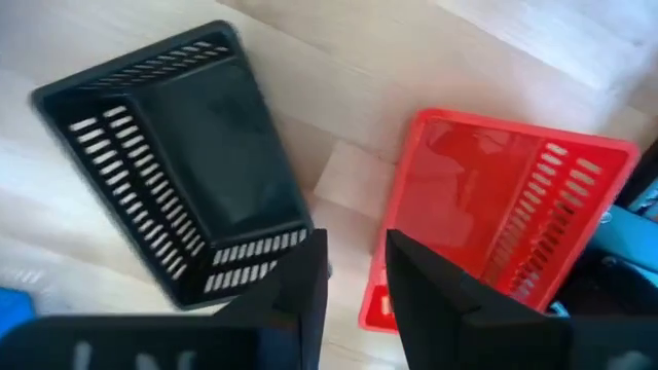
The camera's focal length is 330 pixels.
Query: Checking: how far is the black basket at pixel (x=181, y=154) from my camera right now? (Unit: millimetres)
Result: 230 millimetres
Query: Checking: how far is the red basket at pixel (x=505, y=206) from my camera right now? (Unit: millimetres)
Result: 235 millimetres
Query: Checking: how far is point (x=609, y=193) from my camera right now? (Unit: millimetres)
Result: 176 millimetres
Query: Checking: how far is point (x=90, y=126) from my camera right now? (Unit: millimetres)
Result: 183 millimetres
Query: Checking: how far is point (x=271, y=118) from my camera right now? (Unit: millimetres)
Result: 199 millimetres
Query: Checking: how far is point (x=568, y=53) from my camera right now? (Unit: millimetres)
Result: 190 millimetres
